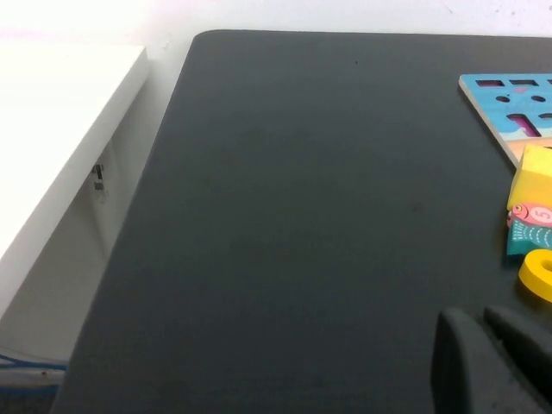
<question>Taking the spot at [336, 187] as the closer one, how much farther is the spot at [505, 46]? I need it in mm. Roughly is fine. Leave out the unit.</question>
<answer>232</answer>
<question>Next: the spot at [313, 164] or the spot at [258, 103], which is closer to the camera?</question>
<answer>spot at [313, 164]</answer>
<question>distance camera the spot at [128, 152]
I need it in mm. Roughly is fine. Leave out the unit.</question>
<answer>786</answer>
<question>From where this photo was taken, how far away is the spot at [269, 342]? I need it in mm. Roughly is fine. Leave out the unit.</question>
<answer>281</answer>
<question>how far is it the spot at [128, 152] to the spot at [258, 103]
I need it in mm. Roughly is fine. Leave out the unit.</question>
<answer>350</answer>
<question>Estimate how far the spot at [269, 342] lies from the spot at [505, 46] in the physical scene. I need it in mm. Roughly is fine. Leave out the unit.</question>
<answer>516</answer>
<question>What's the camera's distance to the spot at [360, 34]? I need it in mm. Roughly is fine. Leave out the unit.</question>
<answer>654</answer>
